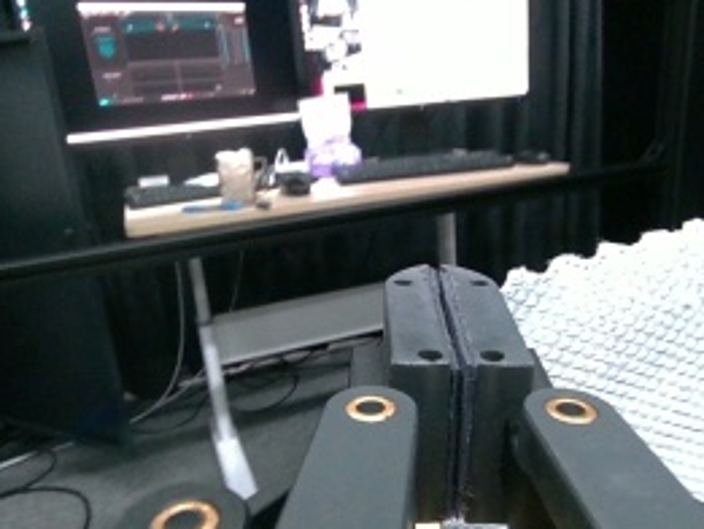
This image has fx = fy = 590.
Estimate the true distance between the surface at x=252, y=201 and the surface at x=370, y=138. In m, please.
approx. 0.87 m

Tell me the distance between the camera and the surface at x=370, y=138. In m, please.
approx. 1.97 m

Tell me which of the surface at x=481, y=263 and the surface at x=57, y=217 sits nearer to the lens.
the surface at x=57, y=217

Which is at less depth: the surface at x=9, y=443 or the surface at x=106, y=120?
the surface at x=106, y=120

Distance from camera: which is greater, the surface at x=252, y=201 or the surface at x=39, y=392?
the surface at x=39, y=392

